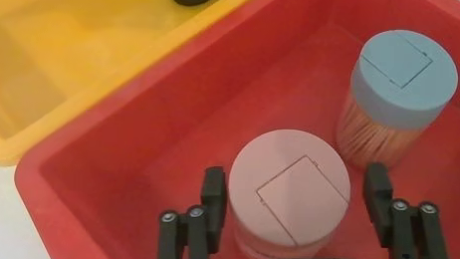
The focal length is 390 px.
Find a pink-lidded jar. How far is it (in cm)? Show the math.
Position in the image: (287, 187)
Edge pixels: (233, 161), (344, 217)
Span in pixels = sqrt((344 - 233)^2 + (217 - 161)^2) = 124 px
Real span ≈ 4.9 cm
Distance from the camera = focal length * real span / span in pixels = 390 * 4.9 / 124 = 15.4 cm
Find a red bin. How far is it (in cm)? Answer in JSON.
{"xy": [89, 172], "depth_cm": 19.8}
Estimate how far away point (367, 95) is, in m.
0.192
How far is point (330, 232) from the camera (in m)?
0.149
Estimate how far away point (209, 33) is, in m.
0.217
